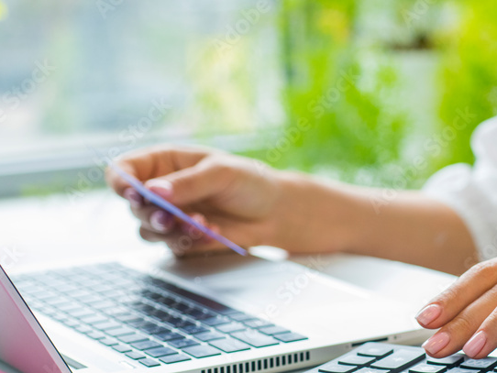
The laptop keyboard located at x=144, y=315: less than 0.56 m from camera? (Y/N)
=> N
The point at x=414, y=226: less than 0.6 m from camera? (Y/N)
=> N
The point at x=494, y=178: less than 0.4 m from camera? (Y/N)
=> N
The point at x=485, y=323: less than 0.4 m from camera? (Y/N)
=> N
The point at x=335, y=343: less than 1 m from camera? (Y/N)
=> Y
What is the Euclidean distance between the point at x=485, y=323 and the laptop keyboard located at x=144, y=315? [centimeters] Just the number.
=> 21.8
